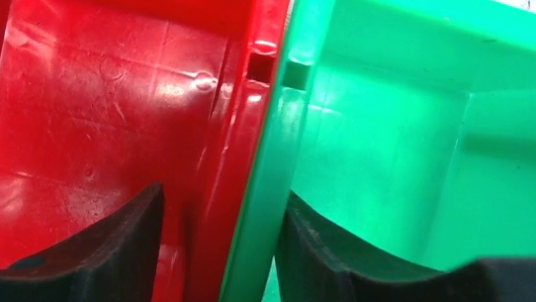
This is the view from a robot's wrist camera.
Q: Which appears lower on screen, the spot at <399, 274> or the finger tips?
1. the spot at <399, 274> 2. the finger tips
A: 1. the spot at <399, 274>
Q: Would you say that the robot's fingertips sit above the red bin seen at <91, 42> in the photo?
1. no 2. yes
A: 1. no
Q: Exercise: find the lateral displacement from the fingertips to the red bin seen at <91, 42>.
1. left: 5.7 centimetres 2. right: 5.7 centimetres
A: 1. left: 5.7 centimetres
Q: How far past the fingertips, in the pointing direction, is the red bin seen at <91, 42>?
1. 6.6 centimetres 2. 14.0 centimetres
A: 1. 6.6 centimetres
